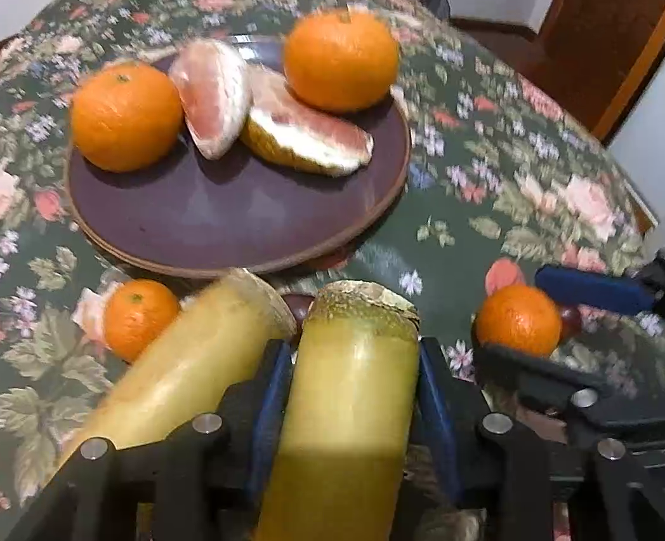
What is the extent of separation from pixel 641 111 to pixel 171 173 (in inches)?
54.28

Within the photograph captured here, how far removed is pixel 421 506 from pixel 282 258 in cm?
10.9

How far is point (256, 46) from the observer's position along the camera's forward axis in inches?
9.29

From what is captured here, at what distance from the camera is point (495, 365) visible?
132 millimetres

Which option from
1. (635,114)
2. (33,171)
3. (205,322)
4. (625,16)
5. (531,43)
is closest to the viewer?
(205,322)

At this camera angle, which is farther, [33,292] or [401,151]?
[401,151]

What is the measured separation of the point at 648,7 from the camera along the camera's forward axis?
101.7 centimetres

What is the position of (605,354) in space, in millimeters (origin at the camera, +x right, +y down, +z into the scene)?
(141, 46, 164)

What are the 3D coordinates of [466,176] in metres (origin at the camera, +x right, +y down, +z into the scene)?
(0.078, -0.055, 0.213)

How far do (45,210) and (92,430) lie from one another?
0.138 m

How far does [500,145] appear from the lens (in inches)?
9.80

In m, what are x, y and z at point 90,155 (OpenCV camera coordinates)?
(-0.124, -0.056, 0.165)

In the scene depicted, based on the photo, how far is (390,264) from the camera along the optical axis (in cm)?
17.5

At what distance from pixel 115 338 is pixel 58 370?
0.038m

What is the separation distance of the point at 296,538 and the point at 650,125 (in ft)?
4.612

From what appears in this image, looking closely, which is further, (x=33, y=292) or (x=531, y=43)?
(x=531, y=43)

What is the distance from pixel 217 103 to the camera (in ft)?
0.569

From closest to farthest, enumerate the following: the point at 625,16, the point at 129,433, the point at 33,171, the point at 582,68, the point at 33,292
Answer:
the point at 129,433, the point at 33,292, the point at 33,171, the point at 625,16, the point at 582,68

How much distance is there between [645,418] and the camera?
3.24 inches

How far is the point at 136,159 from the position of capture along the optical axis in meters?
0.174

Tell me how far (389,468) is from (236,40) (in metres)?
0.273

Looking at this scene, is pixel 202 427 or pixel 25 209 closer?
pixel 202 427

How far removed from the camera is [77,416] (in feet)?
0.394
